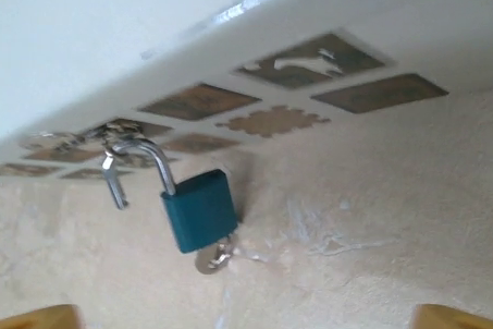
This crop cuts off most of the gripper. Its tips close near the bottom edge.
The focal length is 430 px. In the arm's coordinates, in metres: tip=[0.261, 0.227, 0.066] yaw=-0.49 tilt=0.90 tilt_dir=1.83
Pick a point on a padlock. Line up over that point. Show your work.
Padlock: pixel (198, 203)
Going straight down, the gripper lands at: (361, 296)
Gap right in the picture ≈ -0.048 m
Gap up in the picture ≈ 0.030 m
Picture right, in the arm's axes = (cos(yaw), sin(yaw)) = (cos(-0.49), sin(-0.49)) = (0.882, -0.471)
Picture up, in the arm's axes = (-sin(yaw), cos(yaw)) = (0.471, 0.882)
Move = gap right × picture right + gap up × picture up = -0.048 × (0.882, -0.471) + 0.030 × (0.471, 0.882) = (-0.028, 0.049) m
Target = tip + move = (0.261, 0.227) + (-0.028, 0.049) = (0.233, 0.276) m
Distance to move = √((-0.028)² + 0.049²) = 0.056 m
Lined up before moving (within 0.02 m)? 0.056 ≥ 0.02, so no
